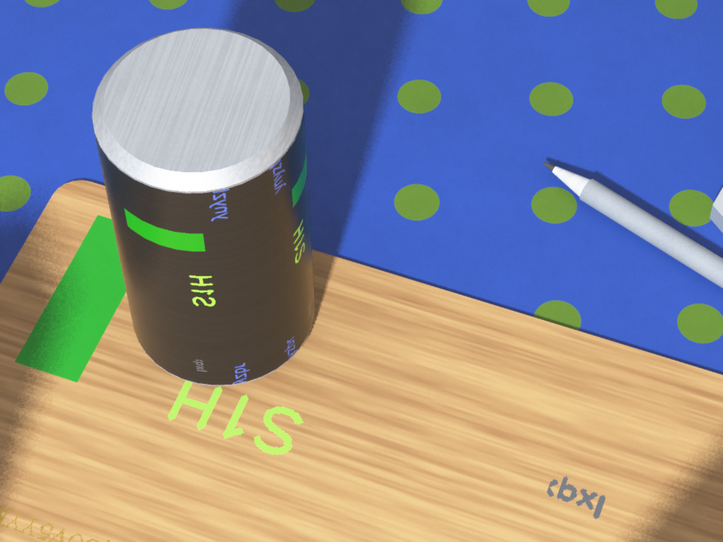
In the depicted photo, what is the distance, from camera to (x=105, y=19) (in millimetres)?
783

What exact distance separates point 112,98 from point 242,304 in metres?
0.084

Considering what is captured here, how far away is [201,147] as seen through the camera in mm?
586

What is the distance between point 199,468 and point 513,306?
0.426 feet

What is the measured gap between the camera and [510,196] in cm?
73.0

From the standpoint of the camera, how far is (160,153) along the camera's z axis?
0.585 m

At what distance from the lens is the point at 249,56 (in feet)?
1.992

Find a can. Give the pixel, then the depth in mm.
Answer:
[209, 202], 587 mm

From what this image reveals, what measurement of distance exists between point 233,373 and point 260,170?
0.354 feet

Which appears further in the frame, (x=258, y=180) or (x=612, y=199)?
(x=612, y=199)

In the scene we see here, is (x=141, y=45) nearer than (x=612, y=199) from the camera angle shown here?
Yes

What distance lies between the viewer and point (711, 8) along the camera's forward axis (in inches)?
30.81

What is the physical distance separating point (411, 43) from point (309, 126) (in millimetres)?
59

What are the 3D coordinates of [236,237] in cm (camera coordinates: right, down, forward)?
(-3.9, -1.1, 60.5)

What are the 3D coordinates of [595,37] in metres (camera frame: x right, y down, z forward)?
(0.094, -0.094, 0.775)

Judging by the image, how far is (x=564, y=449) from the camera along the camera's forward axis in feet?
2.181

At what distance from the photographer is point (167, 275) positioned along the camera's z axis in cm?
62.3
